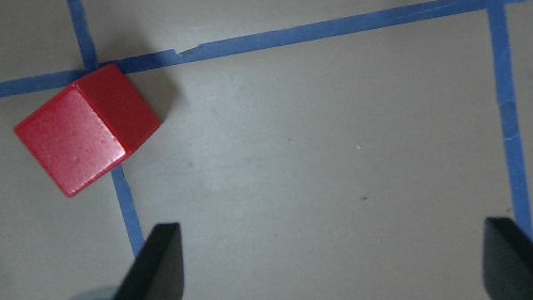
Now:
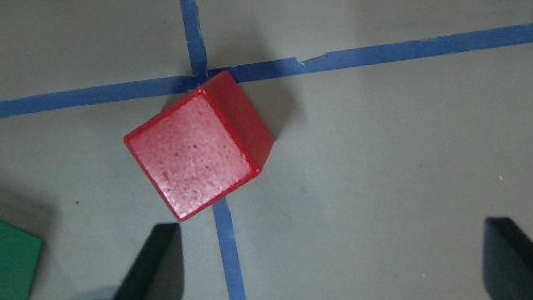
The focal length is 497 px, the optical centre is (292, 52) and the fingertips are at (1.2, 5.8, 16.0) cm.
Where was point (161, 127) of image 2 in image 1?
[45, 118]
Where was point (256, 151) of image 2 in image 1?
[137, 134]
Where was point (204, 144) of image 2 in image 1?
[81, 131]
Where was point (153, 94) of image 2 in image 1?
[52, 86]
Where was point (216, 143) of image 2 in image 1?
[91, 130]
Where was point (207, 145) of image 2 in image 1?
[84, 132]
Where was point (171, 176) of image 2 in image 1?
[57, 160]
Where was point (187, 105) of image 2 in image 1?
[65, 98]
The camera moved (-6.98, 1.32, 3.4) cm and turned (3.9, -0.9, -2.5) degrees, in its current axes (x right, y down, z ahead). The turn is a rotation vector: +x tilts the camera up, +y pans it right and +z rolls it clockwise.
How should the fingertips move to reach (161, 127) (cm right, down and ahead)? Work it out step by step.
In image 1: (45, 118)
Lens distortion: small
Without the rotation = (45, 118) rotated by (-3.9, 0.9, 2.5) degrees = (49, 141)
Parallax in x = 49 − 161 = -112 px
Pixels from centre = 49 − 292 = -243 px
Depth = (focal length × move right − pixels from centre × move ahead) ÷ parallax = (497 × (-6.98) − (-243) × 3.4) ÷ (-112) = (-3469.06 − (-826.2)) ÷ (-112) = -2642.86 ÷ (-112) = 23.6 cm
Right of the camera = (x − centre x) × depth ÷ focal length = (161 − 292) × 23.6 ÷ 497 = -6.2 cm
Down from the camera = (y − centre y) × depth ÷ focal length = (127 − 52) × 23.6 ÷ 497 = 3.6 cm
From the fingertips = (right, down, depth) − fingertips = (-6.2, 3.6, 23.6) − (1.2, 5.8, 16.0) = (-7.4, -2.2, 7.6) cm
Between the fingers? no
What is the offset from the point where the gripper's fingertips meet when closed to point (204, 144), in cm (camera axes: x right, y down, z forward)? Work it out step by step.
In image 1: (81, 131)
Lens distortion: small
Without the rotation = (81, 131) rotated by (-3.9, 0.9, 2.5) degrees = (84, 156)
Parallax in x = 84 − 204 = -120 px
Pixels from centre = 84 − 292 = -208 px
Depth = (focal length × move right − pixels from centre × move ahead) ÷ parallax = (497 × (-6.98) − (-208) × 3.4) ÷ (-120) = (-3469.06 − (-707.2)) ÷ (-120) = -2761.86 ÷ (-120) = 23.0 cm
Right of the camera = (x − centre x) × depth ÷ focal length = (204 − 292) × 23.0 ÷ 497 = -4.1 cm
Down from the camera = (y − centre y) × depth ÷ focal length = (144 − 52) × 23.0 ÷ 497 = 4.3 cm
From the fingertips = (right, down, depth) − fingertips = (-4.1, 4.3, 23.0) − (1.2, 5.8, 16.0) = (-5.3, -1.5, 7.0) cm
Between the fingers? no
